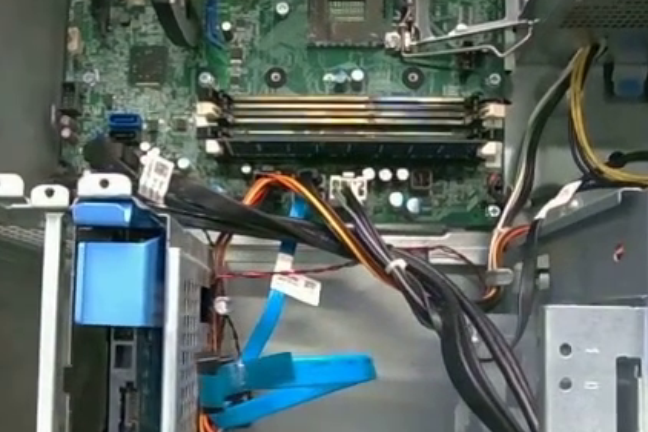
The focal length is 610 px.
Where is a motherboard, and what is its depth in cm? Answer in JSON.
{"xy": [232, 48], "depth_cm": 33.6}
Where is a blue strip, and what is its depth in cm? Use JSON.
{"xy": [263, 329], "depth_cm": 27.5}
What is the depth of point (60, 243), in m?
0.20
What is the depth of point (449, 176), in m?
0.33
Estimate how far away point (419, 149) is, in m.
0.31
